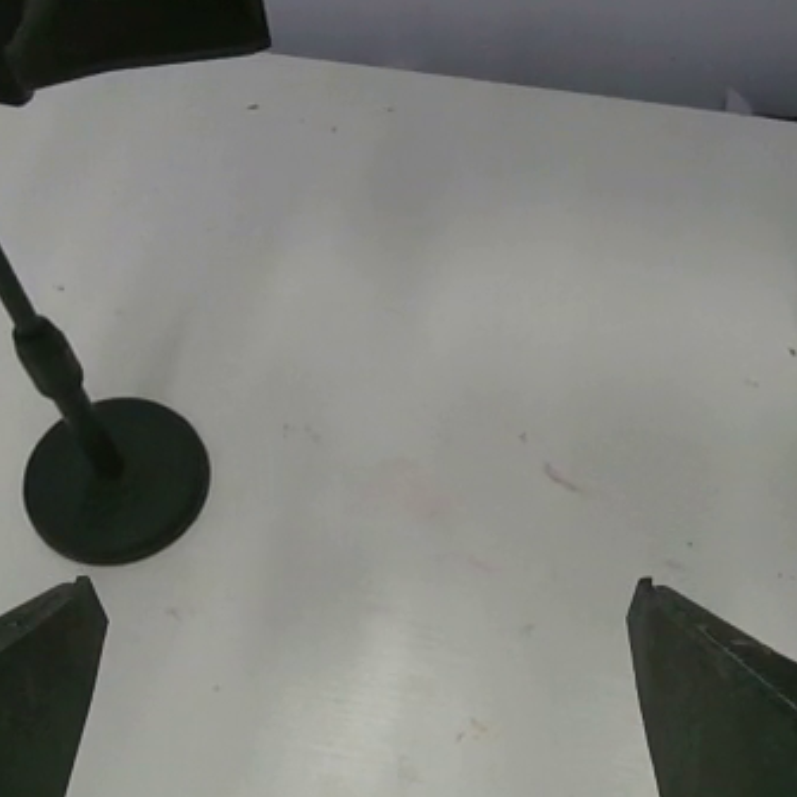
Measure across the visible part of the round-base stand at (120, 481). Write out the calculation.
True span ≈ 10.9 cm
Endpoints: (33, 525), (201, 441)
Span in pixels = sqrt((201 - 33)^2 + (525 - 441)^2) = 188 px
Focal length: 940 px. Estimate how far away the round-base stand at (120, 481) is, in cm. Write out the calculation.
Depth = focal length * true span / span in pixels = 940 * 10.9 / 188 = 54.5 cm
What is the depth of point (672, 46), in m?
0.73
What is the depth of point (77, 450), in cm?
56.0
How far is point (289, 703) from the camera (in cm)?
50.2
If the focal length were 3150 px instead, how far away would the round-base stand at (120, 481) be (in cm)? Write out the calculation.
Depth = focal length * true span / span in pixels = 3150 * 10.9 / 188 = 182.6 cm
